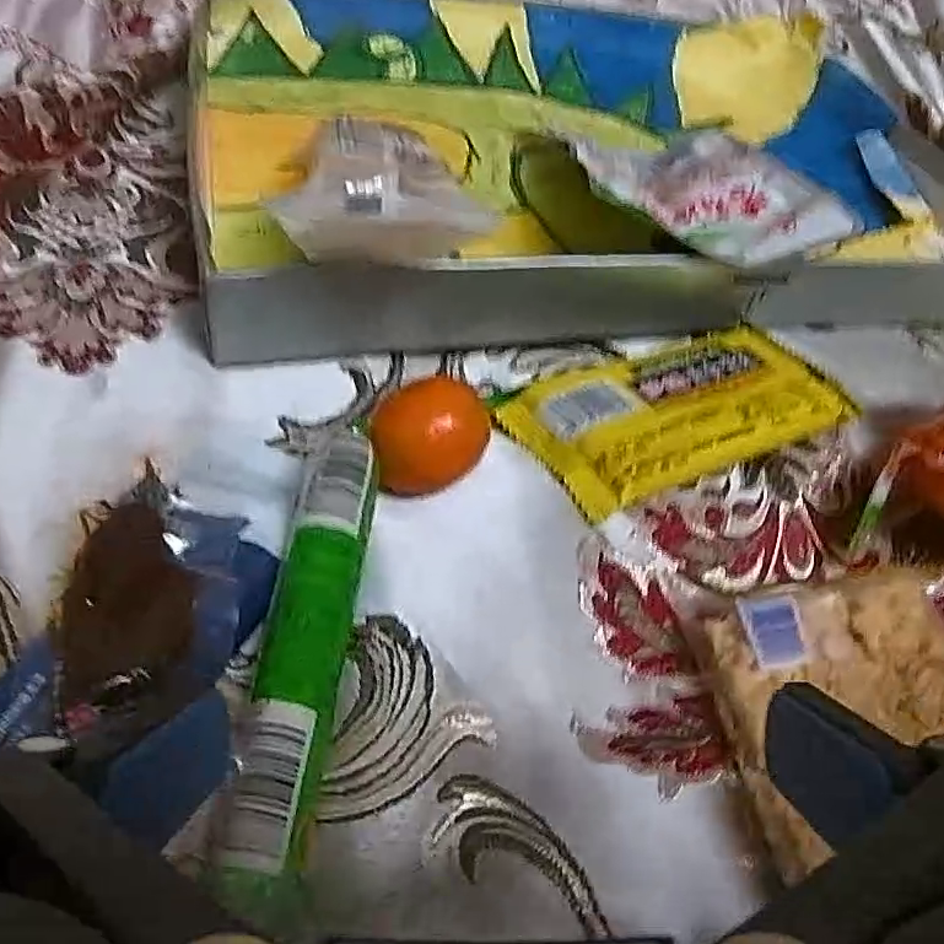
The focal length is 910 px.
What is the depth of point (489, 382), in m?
0.286
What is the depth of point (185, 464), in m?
0.233
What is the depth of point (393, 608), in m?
0.209
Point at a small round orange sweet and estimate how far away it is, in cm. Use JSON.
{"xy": [431, 431], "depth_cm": 23.3}
